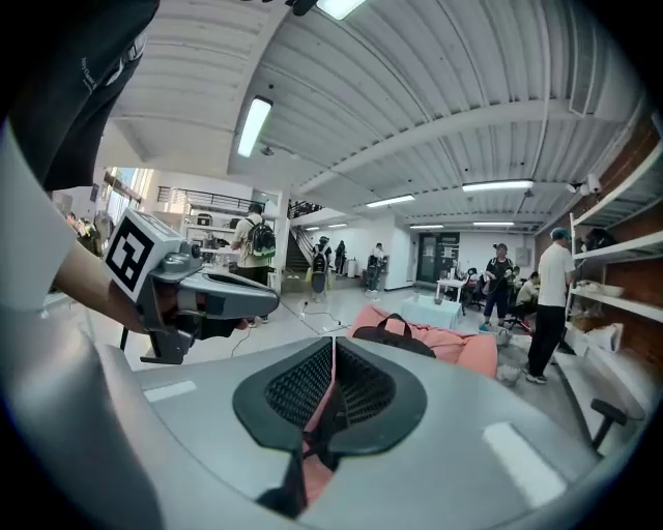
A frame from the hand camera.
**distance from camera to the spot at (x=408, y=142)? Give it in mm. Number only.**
1715

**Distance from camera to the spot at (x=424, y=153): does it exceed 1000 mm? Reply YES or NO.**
YES.

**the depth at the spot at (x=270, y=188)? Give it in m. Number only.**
3.627

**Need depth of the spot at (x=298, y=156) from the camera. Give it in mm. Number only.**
2258

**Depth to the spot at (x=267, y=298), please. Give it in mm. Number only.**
159

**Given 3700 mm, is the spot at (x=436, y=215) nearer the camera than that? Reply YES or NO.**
NO.

